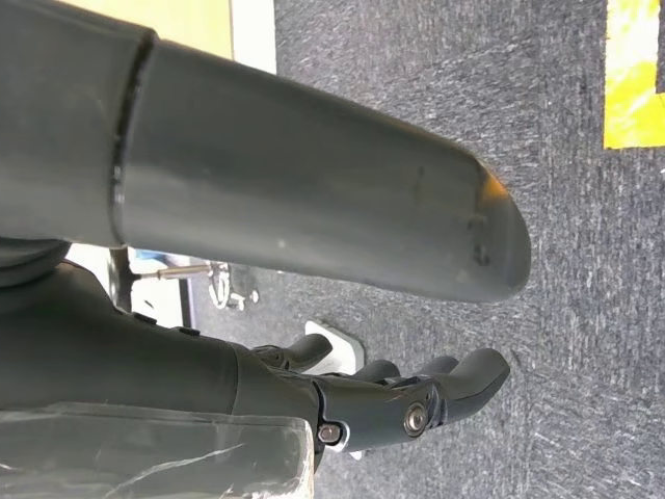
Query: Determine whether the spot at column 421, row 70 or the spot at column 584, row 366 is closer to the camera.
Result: The spot at column 584, row 366.
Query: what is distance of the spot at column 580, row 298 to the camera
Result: 23.9 inches.
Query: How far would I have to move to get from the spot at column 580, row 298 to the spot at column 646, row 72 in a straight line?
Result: 12.0 inches.
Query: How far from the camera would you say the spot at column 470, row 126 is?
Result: 29.6 inches.
